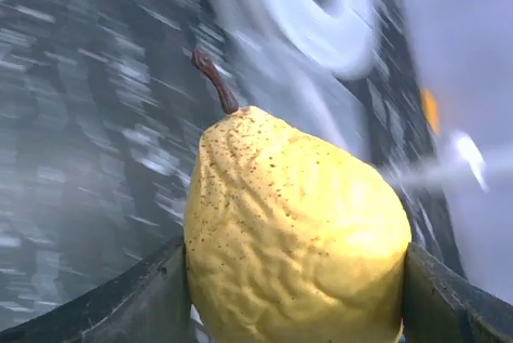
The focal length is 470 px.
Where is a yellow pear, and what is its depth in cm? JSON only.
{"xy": [297, 227], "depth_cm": 11.5}
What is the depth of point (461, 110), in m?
0.825
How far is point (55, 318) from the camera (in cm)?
8.2
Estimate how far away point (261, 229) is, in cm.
11.6
